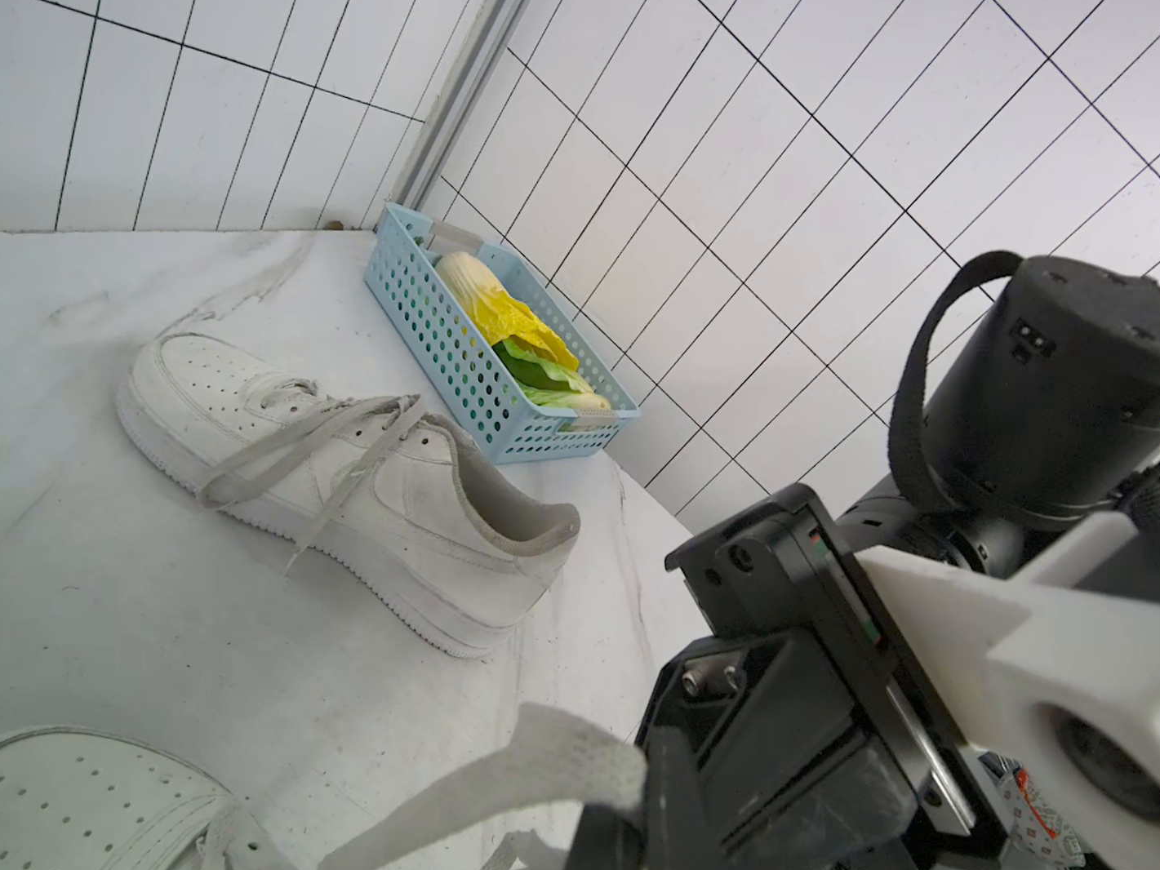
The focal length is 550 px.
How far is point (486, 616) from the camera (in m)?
0.340
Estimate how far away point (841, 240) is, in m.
0.610
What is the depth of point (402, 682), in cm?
33.4
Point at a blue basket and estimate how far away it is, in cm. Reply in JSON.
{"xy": [522, 432], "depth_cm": 50.2}
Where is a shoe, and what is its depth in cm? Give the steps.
Pixel: (369, 480)
Edge pixels: (143, 350), (543, 592)
Size in pixels = sqrt((543 - 143)^2 + (592 - 350)^2) = 468 px
True size: about 26.3 cm
Depth = focal length * true size / size in pixels = 550 * 26.3 / 468 = 30.9 cm
